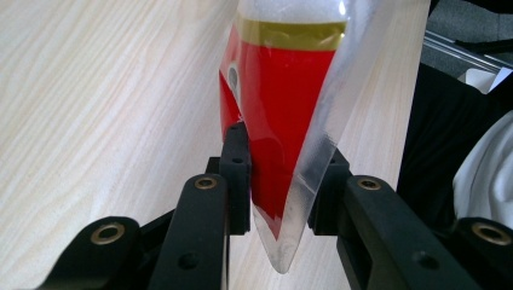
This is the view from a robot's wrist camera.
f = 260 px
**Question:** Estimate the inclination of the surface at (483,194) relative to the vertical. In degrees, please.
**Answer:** 5°.

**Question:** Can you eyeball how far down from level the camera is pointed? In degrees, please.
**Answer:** 69°.

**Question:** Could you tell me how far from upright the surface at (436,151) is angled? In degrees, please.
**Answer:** 80°.

